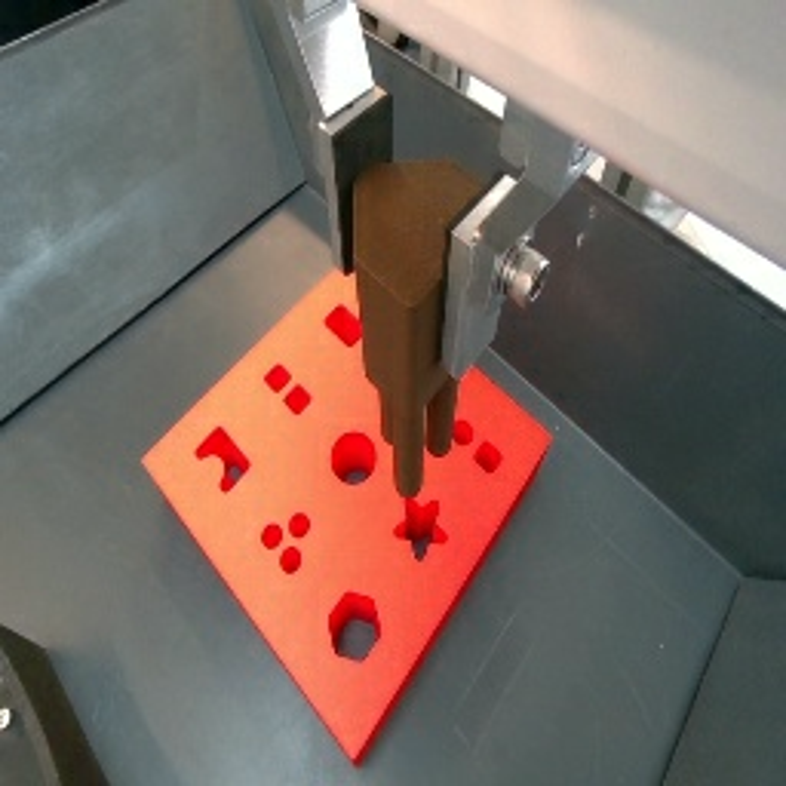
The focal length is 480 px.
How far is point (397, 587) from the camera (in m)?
0.327
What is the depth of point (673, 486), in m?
0.395
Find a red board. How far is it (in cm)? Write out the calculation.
Pixel: (293, 462)
Opposite edges: (215, 388), (457, 602)
Size in pixels = √((457 - 215)² + (602 - 388)²) = 323 px
Actual size ≈ 22.9 cm
Depth = focal length · actual size / size in pixels = 480 · 22.9 / 323 = 34.0 cm
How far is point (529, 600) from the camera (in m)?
0.374
